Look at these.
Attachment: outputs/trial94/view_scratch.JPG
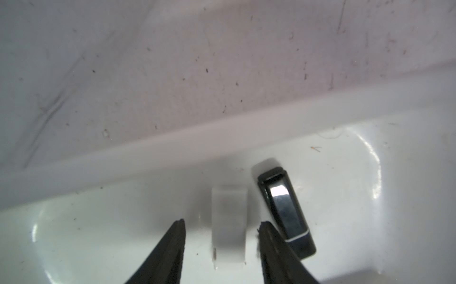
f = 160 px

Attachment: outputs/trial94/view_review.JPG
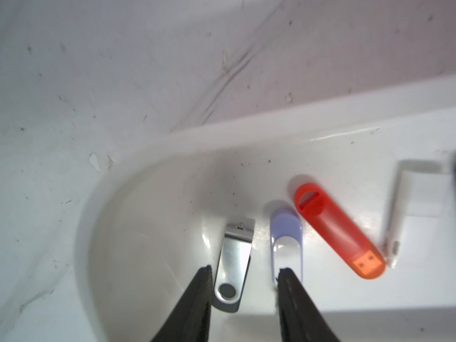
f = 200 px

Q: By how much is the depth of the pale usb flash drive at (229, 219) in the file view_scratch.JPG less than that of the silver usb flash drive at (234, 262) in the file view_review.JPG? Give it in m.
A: 0.028 meters.
